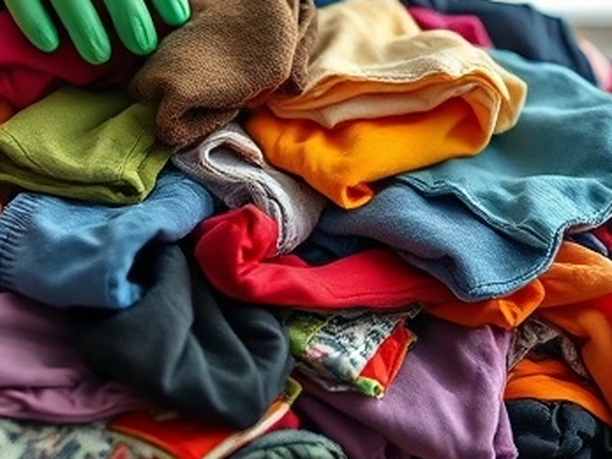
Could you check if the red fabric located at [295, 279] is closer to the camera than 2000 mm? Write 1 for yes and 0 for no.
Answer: 1
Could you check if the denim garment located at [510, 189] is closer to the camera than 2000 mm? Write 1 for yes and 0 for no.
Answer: 1
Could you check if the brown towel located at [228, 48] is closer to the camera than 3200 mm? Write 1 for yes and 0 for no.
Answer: 1
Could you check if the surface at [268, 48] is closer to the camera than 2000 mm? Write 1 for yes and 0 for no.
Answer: 1
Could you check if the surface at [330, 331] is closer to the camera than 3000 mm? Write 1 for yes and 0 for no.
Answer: 1
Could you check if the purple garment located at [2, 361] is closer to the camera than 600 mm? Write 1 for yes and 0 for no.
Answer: 0
